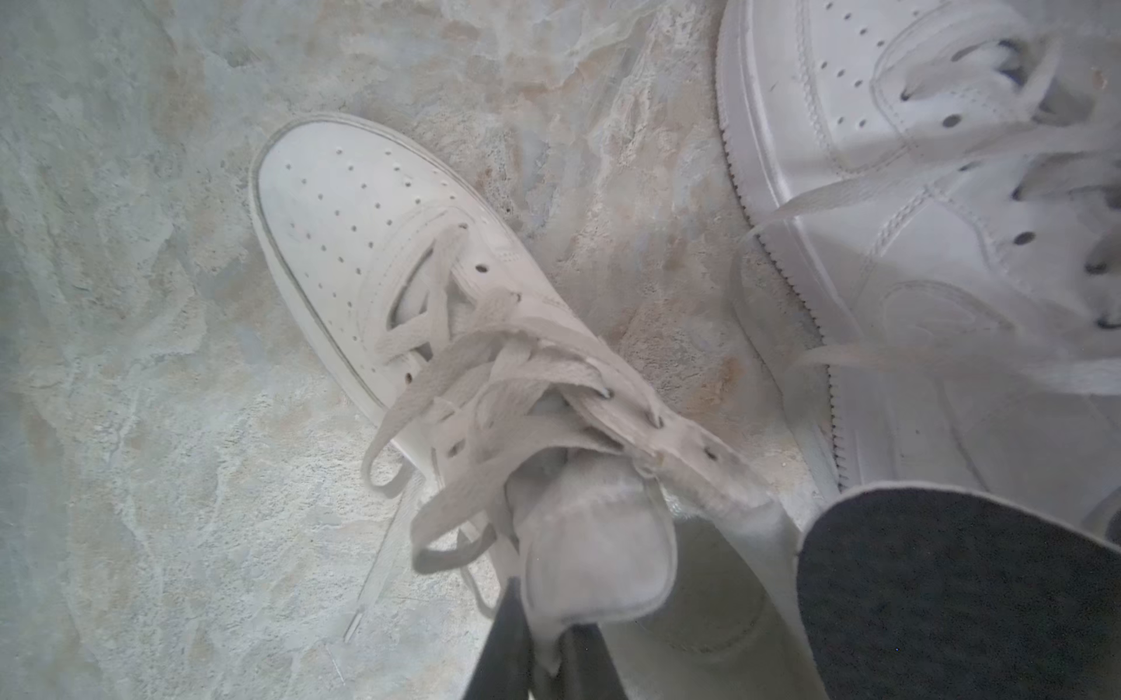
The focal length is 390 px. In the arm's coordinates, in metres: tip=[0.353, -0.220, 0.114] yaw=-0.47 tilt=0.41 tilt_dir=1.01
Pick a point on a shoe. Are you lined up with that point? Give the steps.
Shoe: pixel (920, 127)
Spot straight below the gripper: (544, 589)
Offset right in the image ≈ 0.117 m
Offset up in the image ≈ 0.118 m
Image right, in the arm's axes = (cos(yaw), sin(yaw)) = (cos(-0.47), sin(-0.47)) = (0.892, -0.453)
Image up, in the arm's axes = (-sin(yaw), cos(yaw)) = (0.453, 0.892)
Move = offset right × image right + offset up × image up = 0.117 × (0.892, -0.453) + 0.118 × (0.453, 0.892) = (0.158, 0.052) m
Goal = tip + move = (0.353, -0.220) + (0.158, 0.052) = (0.511, -0.168) m
Distance to move = √(0.158² + 0.052²) = 0.166 m
Lined up (within 0.02 m)? 0.166 ≥ 0.02, so no
